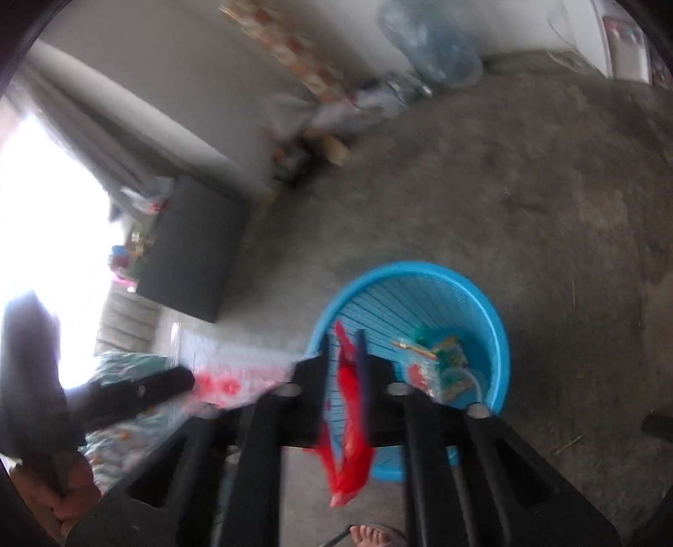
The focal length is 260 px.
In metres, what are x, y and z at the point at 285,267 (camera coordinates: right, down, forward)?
(-0.202, -0.031, 0.881)

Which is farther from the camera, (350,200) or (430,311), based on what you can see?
(350,200)

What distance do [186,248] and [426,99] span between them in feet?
3.725

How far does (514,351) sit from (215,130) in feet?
4.189

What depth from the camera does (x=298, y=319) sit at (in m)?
0.743

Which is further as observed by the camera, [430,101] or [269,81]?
[269,81]

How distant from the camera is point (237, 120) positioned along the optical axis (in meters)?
0.966

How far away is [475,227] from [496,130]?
0.328 metres

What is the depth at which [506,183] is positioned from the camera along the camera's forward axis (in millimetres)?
482

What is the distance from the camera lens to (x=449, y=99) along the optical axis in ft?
2.281

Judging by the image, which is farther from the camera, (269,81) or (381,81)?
(269,81)

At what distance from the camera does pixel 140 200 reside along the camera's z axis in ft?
3.013

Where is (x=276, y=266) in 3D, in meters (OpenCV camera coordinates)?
(-0.245, -0.036, 0.922)

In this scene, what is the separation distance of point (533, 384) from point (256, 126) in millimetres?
1363

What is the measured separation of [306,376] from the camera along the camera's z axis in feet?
0.285

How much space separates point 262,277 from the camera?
955 mm

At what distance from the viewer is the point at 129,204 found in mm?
944
